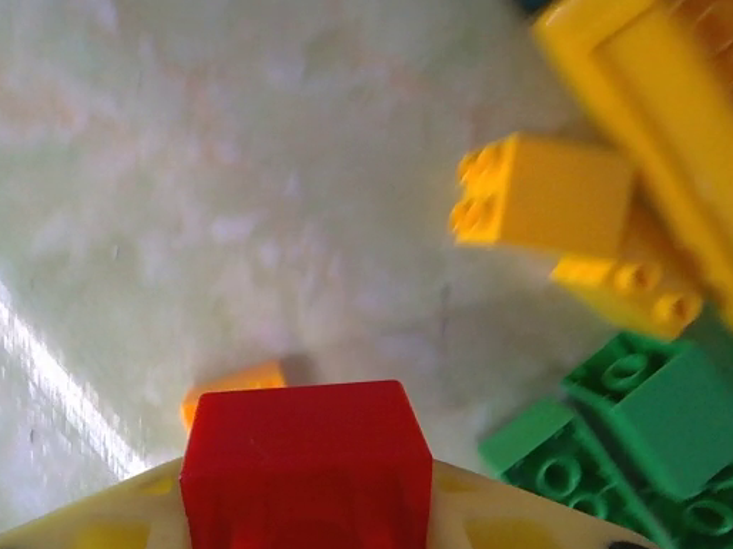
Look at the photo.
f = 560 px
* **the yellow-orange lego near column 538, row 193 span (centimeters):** 5
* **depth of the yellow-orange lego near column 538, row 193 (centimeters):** 16
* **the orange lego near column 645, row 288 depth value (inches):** 6
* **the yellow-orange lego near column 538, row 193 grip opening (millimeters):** 32
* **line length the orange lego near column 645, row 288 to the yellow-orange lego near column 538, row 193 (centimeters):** 4
